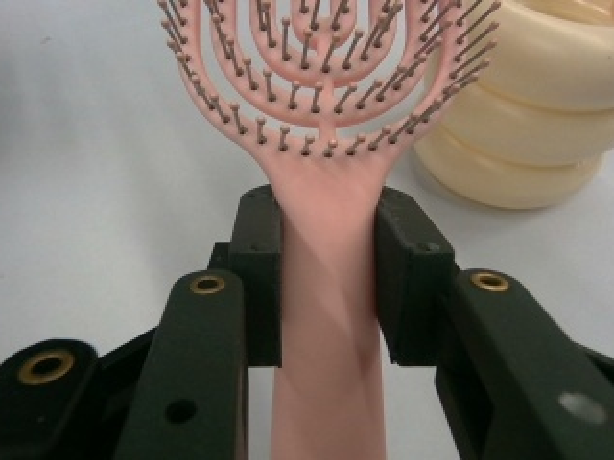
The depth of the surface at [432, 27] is 9.2 centimetres.
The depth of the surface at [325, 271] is 9.4 centimetres.
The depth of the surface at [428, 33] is 9.4 centimetres.
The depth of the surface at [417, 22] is 9.3 centimetres.
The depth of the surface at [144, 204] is 22.9 centimetres.
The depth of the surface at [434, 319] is 8.2 centimetres.
